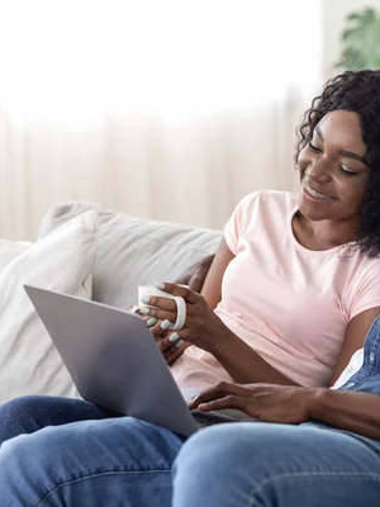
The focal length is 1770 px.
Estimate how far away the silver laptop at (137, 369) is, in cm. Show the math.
Endpoints: (26, 285), (192, 435)
True size ≈ 33.5 cm
Size in pixels = √((192 − 26)² + (435 − 285)²) = 224 px
Distance = focal length × true size ÷ size in pixels = 1770 × 33.5 ÷ 224 = 264.7 cm
